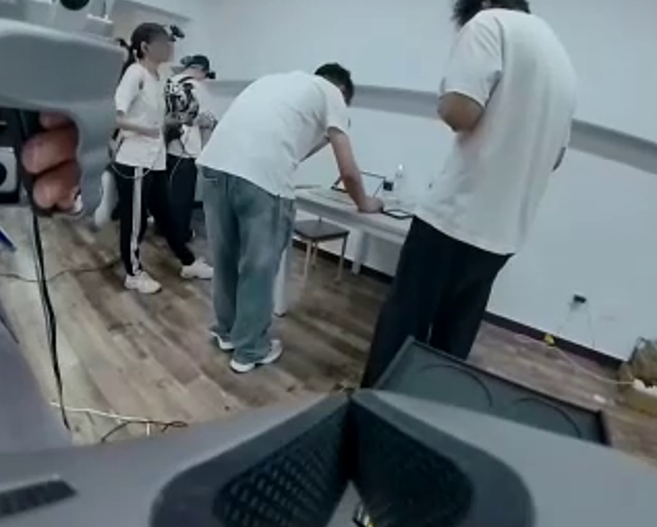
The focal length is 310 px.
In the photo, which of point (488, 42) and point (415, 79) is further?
point (415, 79)

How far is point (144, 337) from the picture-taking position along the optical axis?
1.503 meters

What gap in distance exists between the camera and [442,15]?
63.40 inches

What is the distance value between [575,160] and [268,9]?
2780 mm

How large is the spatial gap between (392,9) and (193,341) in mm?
2475

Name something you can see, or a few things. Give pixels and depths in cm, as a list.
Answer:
- box lid (488, 393): 30.1 cm

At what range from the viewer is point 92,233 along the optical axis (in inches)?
99.26

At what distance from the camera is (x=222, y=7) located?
2.567 meters

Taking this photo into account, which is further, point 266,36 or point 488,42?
point 266,36

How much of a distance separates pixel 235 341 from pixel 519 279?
182.6cm

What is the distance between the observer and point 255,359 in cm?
145.2

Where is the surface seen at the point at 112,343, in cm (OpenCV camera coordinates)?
(-108.5, 41.4, 141.0)

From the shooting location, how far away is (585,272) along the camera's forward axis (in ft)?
5.454

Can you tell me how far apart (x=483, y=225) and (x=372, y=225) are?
680 millimetres

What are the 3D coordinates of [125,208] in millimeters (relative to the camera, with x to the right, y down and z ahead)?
(-1319, -335, 1825)

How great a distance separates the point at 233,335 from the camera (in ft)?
4.604

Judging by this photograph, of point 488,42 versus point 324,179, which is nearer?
point 488,42

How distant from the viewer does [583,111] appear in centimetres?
135.9
